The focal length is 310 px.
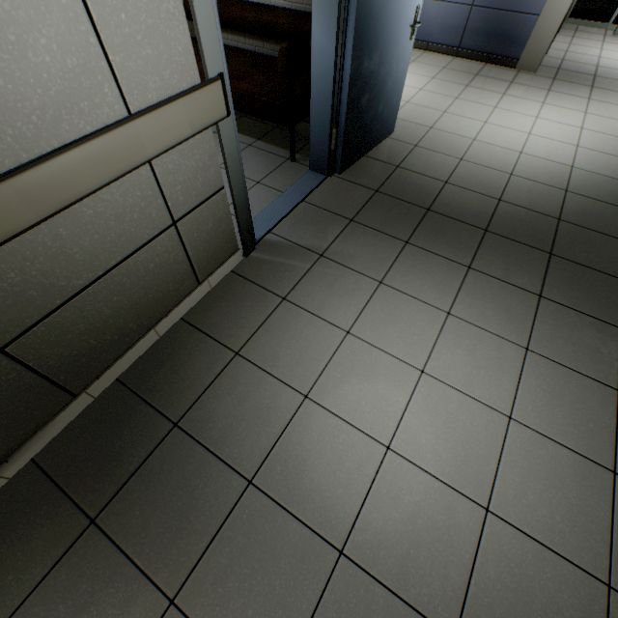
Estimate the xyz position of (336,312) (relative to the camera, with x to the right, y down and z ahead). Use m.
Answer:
(0.19, 0.02, 2.08)

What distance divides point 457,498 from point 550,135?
13.6 feet

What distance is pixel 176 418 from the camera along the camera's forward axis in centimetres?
166

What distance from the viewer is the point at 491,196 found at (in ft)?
9.38

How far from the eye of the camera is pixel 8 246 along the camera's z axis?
1.09 metres

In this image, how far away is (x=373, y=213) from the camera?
8.82ft

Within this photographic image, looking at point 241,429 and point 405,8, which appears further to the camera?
point 405,8

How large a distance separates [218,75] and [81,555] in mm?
2223

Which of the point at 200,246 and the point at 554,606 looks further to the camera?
the point at 200,246

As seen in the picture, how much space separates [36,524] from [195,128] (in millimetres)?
1944

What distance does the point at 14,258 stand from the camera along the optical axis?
1121 millimetres

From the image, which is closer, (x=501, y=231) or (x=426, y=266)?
(x=426, y=266)

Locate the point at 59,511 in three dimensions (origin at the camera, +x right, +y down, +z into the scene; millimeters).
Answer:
(-1142, 926, 1414)

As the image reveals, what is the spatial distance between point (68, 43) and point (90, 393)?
153cm

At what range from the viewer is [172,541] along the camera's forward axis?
136 cm

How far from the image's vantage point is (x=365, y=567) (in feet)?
4.32

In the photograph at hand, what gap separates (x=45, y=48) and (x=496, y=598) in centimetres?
255

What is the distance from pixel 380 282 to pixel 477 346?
2.45 feet

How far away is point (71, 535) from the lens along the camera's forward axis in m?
1.36

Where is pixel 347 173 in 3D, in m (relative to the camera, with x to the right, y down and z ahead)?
(0.38, -1.34, 3.05)

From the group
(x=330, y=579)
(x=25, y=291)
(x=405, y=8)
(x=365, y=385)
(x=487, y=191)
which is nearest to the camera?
(x=25, y=291)

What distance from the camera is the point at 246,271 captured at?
89.7 inches

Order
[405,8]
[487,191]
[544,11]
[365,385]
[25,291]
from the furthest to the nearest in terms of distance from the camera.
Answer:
[544,11] → [487,191] → [405,8] → [365,385] → [25,291]
